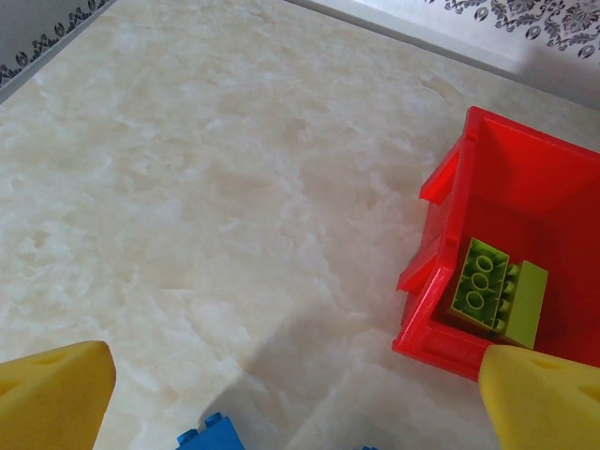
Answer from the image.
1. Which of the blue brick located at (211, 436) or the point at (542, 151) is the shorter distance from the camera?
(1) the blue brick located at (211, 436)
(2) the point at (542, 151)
1
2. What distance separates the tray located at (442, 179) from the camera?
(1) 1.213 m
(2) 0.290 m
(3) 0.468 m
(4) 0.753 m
2
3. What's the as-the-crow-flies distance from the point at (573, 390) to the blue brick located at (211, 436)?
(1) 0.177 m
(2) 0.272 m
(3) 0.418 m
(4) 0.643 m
1
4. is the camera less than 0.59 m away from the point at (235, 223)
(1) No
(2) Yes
2
